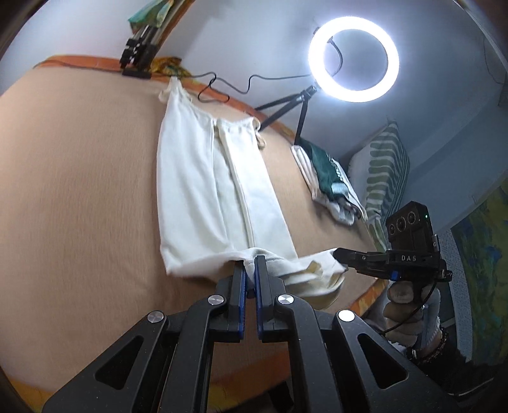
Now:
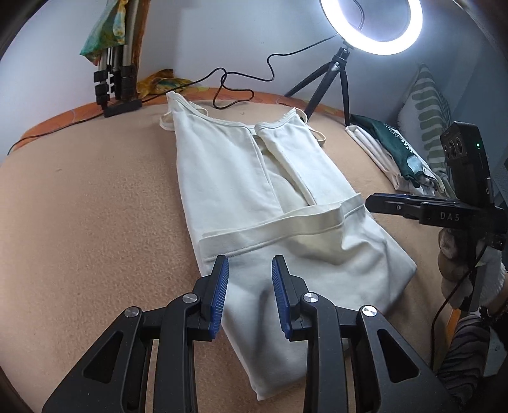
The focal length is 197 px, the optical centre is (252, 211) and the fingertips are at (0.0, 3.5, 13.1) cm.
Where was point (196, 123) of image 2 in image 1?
[182, 104]
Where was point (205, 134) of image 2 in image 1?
[185, 113]
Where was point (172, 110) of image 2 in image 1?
[170, 90]
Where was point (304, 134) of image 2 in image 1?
[249, 135]
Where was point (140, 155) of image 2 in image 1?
[137, 112]
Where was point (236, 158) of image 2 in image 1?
[198, 135]
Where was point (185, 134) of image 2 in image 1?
[173, 109]
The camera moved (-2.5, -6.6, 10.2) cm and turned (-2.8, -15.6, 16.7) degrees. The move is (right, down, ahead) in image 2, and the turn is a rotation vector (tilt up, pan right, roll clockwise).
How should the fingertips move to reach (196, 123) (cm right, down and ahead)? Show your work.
In image 1: (182, 104)
Lens distortion: too large to triangulate
Depth ~ 22.4 cm
Right of the camera ~ -7.1 cm
Down from the camera ~ -11.1 cm
Offset = (right, down, depth) - fingertips = (-7.1, -11.1, 22.4) - (0.0, 3.5, 13.1) = (-7.1, -14.6, 9.3) cm
Between the fingers? no
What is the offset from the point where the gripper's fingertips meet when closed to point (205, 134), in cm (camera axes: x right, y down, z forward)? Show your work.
In image 1: (185, 113)
Lens distortion: too large to triangulate
Depth ~ 21.9 cm
Right of the camera ~ -5.6 cm
Down from the camera ~ -9.2 cm
Offset = (right, down, depth) - fingertips = (-5.6, -9.2, 21.9) - (0.0, 3.5, 13.1) = (-5.6, -12.7, 8.8) cm
Between the fingers? no
